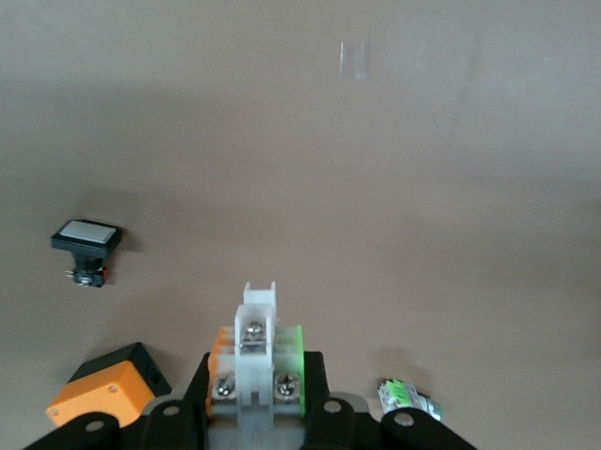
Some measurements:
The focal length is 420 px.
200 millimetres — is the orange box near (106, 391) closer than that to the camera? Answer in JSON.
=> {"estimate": false}
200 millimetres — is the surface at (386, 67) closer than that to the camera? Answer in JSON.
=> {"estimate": false}
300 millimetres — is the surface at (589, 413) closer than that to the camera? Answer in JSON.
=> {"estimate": false}
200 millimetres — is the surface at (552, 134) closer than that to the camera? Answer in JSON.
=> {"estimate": false}
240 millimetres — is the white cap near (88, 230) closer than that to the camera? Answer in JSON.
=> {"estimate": false}
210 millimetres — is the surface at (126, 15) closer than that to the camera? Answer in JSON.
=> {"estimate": false}
